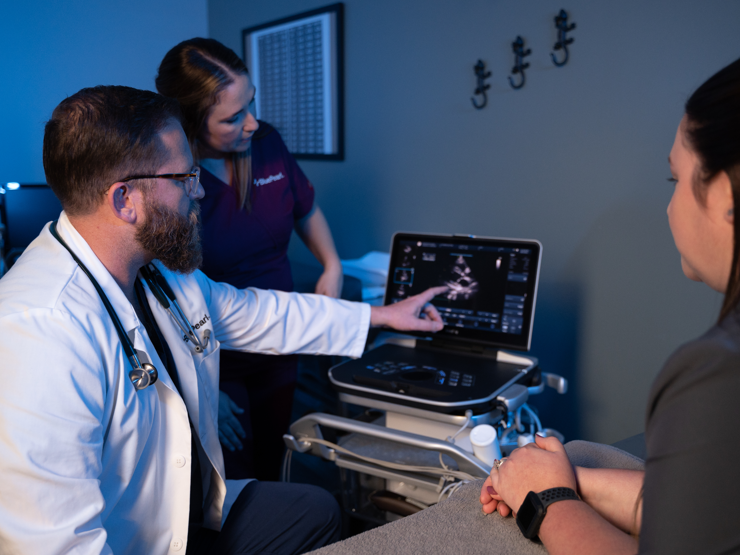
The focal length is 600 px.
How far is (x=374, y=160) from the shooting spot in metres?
2.76

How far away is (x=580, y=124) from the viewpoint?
6.48 feet

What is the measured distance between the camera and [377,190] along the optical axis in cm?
277

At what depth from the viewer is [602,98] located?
1906mm

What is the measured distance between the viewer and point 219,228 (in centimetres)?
167

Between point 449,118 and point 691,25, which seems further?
point 449,118

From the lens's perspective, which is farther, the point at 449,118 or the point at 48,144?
the point at 449,118

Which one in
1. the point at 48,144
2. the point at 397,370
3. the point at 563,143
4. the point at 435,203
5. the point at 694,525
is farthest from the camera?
the point at 435,203

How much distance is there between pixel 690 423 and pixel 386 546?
46 centimetres

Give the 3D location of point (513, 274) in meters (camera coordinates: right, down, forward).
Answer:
(0.39, -0.01, 1.61)

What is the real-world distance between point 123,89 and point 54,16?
2.87 meters

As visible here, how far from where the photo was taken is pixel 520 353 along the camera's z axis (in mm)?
1749

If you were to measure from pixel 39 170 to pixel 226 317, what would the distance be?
2571 mm

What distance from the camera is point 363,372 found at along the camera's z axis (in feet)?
5.01

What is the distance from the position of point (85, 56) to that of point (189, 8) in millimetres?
699

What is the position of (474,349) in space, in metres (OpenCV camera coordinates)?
(0.29, 0.20, 1.65)

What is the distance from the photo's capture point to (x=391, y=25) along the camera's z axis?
8.35ft

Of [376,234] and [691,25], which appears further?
[376,234]

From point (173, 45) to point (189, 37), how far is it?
11 cm

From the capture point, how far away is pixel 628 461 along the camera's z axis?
3.36 feet

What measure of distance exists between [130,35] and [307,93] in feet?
4.56

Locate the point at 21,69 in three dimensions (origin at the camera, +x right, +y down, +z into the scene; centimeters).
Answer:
(-192, -115, 336)

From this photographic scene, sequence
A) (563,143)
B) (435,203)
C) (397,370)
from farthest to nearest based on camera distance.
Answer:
(435,203)
(563,143)
(397,370)
